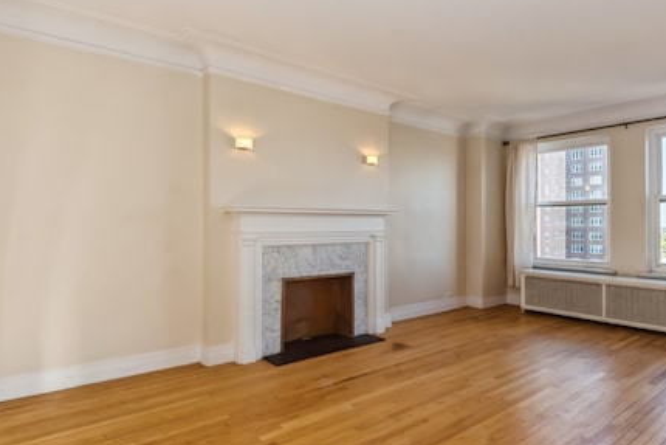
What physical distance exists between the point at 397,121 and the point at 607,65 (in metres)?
2.39

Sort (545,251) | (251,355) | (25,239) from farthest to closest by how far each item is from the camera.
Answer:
(545,251) → (251,355) → (25,239)

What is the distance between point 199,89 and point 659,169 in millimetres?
4961

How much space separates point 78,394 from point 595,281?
5.05m

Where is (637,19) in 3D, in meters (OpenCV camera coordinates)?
(2.12, -1.42, 2.90)

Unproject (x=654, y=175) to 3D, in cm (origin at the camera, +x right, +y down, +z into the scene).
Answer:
(372, -54, 478)

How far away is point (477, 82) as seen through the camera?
4420 millimetres

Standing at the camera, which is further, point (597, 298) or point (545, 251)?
point (545, 251)

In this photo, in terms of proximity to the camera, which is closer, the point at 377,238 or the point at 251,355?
the point at 251,355

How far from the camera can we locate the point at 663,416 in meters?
2.55

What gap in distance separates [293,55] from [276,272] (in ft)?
6.21

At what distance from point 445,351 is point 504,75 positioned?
2.67 m

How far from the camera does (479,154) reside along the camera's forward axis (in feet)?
19.8

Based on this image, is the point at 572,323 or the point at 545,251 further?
the point at 545,251

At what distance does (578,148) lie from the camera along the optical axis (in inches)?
218

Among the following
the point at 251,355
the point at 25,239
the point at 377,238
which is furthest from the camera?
the point at 377,238

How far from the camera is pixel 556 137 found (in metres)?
5.65

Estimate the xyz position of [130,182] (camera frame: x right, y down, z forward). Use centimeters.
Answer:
(-154, -31, 376)

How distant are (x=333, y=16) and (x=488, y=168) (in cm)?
370

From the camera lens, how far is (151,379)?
3659mm

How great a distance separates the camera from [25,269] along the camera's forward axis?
3.41 meters

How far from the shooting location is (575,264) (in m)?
5.55

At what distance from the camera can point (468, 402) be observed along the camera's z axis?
9.55 ft
